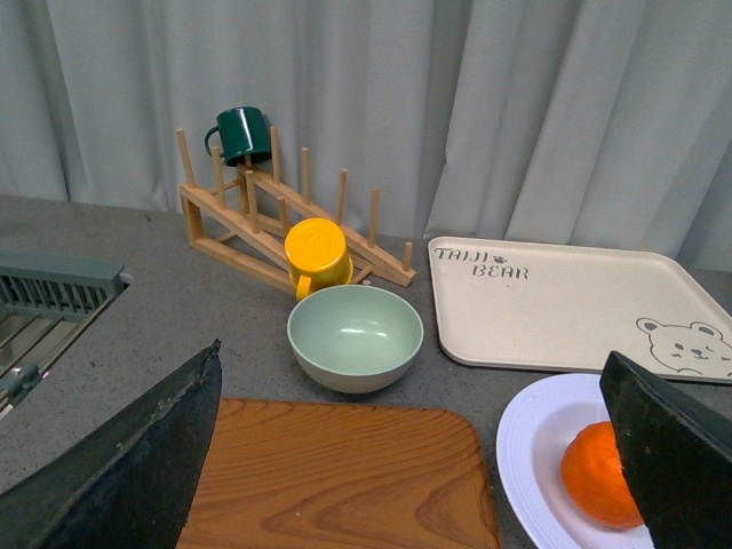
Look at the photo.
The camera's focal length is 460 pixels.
Relative to the gripper, how far over to the left or right is the plate at x=542, y=420? -> right by 15.3cm
how far forward along the gripper's axis is the plate at x=542, y=420 relative to the finger tips -> 21.8cm
Compute the depth of the orange at x=593, y=479 in camera coordinates. -> 34.5cm
Across and up/down, how far is the orange at x=593, y=479 from where the TCP is pointing? -> right by 16.3cm, down by 23.6cm
